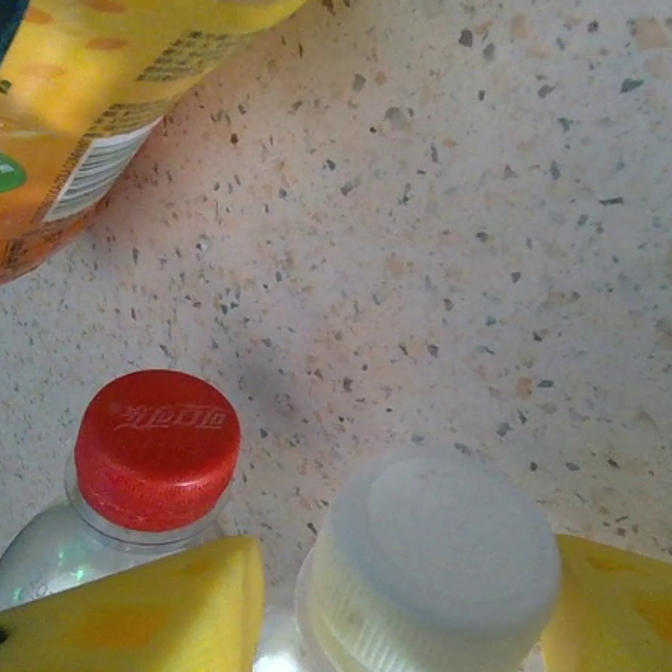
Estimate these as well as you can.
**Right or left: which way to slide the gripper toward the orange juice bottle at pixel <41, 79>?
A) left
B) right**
A) left

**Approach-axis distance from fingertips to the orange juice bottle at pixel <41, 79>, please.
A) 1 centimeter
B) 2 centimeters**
B) 2 centimeters

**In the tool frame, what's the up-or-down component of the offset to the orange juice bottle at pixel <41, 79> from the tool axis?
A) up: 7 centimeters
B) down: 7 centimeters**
A) up: 7 centimeters

